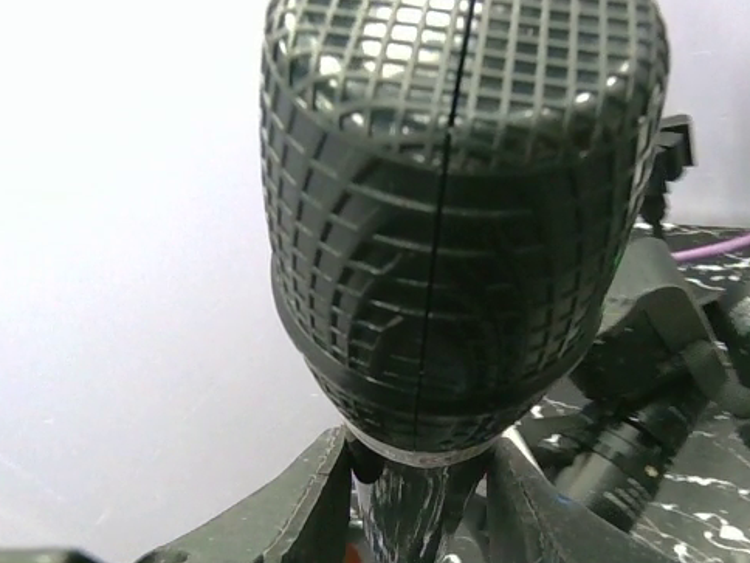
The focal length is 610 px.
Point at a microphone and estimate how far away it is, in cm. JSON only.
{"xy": [461, 145], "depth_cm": 5.9}
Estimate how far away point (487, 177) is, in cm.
6.1
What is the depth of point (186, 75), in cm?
56.0
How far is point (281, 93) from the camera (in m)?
0.064
